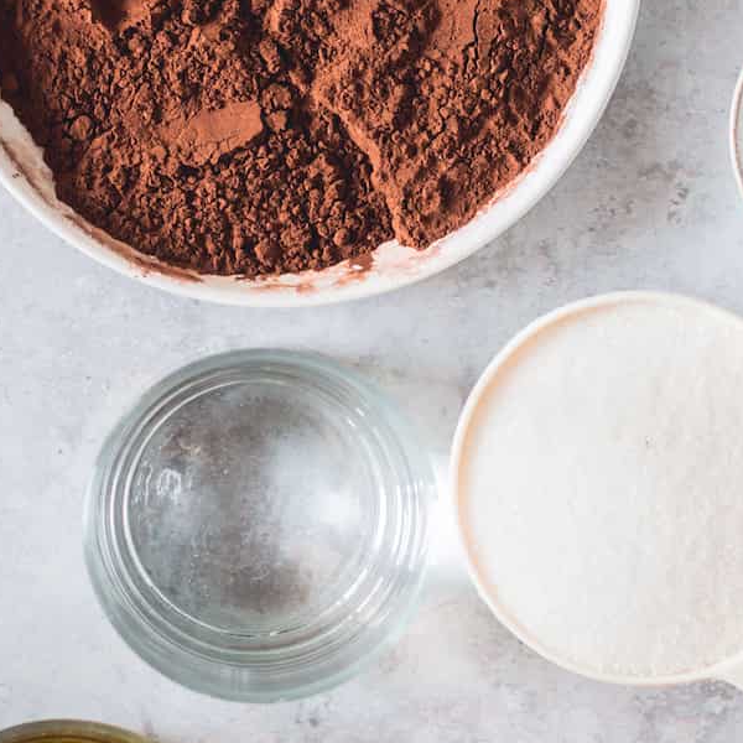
The clear glass jar near (261, 523) measures 7.8 cm across.
The clear glass jar near (261, 523) has a depth from the camera of 51.5 cm.
